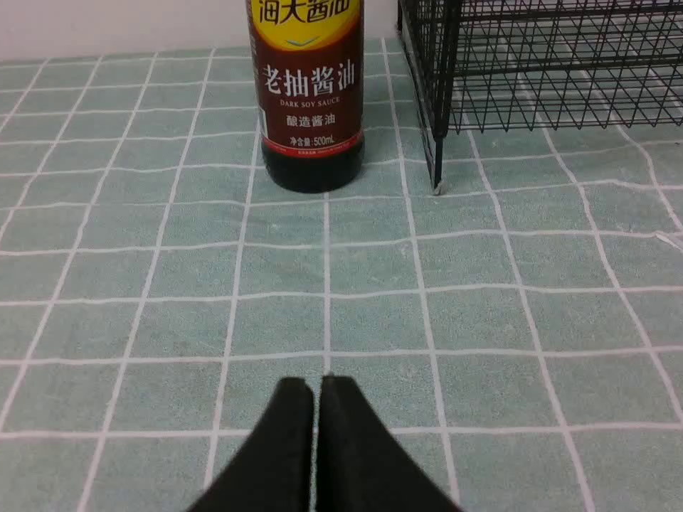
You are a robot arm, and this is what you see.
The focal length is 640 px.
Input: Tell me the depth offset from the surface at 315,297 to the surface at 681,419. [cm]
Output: -5.6 cm
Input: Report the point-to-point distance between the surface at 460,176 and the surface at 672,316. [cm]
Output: 14.9 cm
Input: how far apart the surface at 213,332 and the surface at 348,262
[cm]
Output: 8.7 cm
